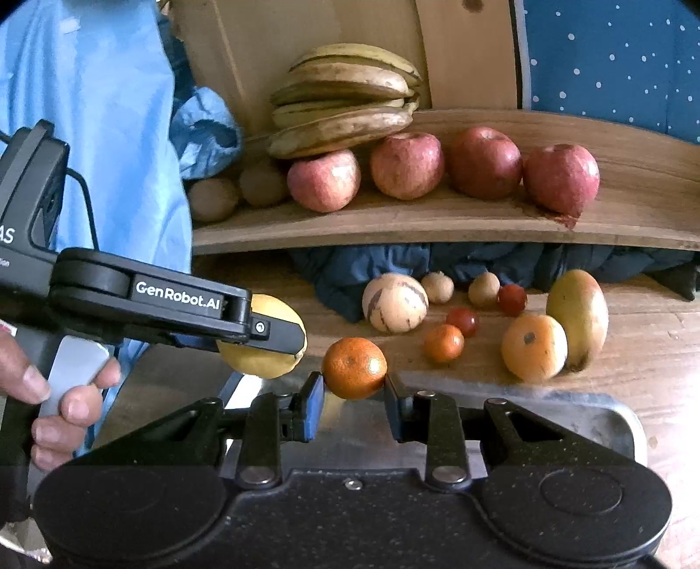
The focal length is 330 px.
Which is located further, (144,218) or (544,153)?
(144,218)

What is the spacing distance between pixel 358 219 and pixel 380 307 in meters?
0.084

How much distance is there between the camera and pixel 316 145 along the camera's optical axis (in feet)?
0.793

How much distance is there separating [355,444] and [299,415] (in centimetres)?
11.9

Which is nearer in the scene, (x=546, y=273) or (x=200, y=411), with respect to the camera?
(x=200, y=411)

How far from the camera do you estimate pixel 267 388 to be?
9.52 inches

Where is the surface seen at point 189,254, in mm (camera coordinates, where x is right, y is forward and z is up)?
(-171, 307, 50)

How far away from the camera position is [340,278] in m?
0.278

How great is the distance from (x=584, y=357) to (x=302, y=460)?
20.8 cm

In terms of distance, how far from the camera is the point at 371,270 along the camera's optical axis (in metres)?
0.273

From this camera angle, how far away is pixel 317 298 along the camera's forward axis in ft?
1.019

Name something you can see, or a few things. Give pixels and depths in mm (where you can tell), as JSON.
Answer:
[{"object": "mango", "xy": [578, 315], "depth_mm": 190}, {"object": "small orange mandarin", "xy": [355, 368], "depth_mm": 135}, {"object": "lemon", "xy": [263, 359]}, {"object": "dark blue cloth", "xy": [481, 261], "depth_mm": 269}, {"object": "metal tray", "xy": [604, 420], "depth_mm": 160}, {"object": "striped pale melon", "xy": [395, 303], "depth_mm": 241}]

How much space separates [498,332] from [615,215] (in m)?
0.163

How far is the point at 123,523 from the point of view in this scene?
0.111 ft

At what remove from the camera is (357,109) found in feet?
0.791

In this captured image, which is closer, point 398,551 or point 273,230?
point 398,551

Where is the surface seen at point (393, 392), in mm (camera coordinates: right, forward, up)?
(14, 113, -32)

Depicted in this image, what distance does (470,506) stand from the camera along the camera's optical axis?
46mm
